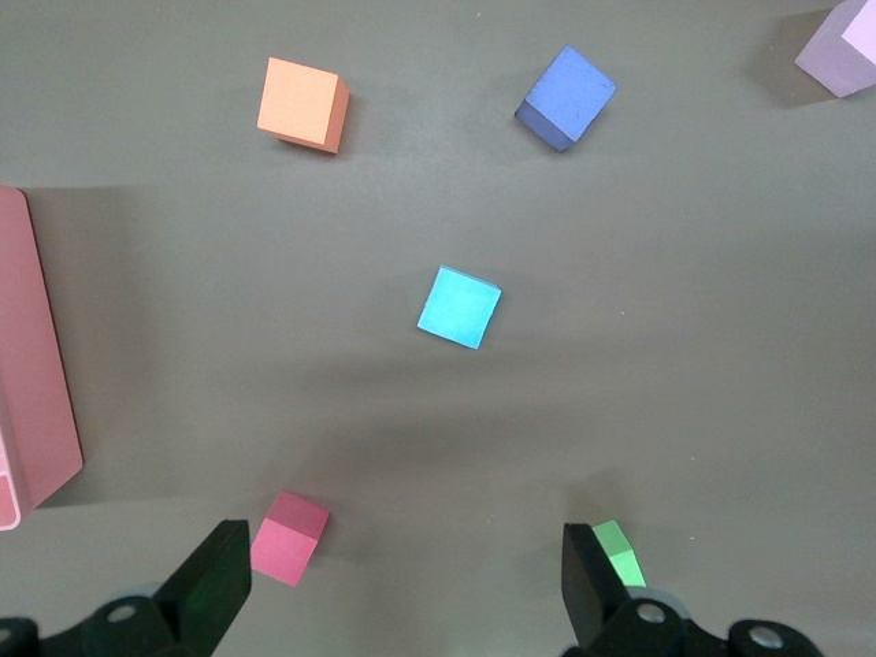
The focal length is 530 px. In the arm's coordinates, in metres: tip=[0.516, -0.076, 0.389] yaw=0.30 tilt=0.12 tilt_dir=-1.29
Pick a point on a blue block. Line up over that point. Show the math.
Blue block: at (460, 304)
Where the gripper would land: (431, 325)
Gap right in the picture ≈ 0.026 m
Gap up in the picture ≈ 0.018 m
Picture right, in the arm's axes = (cos(yaw), sin(yaw)) = (cos(0.30), sin(0.30)) = (0.955, 0.296)
Picture up, in the arm's axes = (-sin(yaw), cos(yaw)) = (-0.296, 0.955)
Move = gap right * picture right + gap up * picture up = 0.026 * (0.955, 0.296) + 0.018 * (-0.296, 0.955) = (0.020, 0.025) m
Target = tip + move = (0.516, -0.076) + (0.020, 0.025) = (0.536, -0.051) m
Distance to move = sqrt(0.020^2 + 0.025^2) = 0.032 m
Lined up to begin with (within 0.02 m)? 0.032 >= 0.02, so no
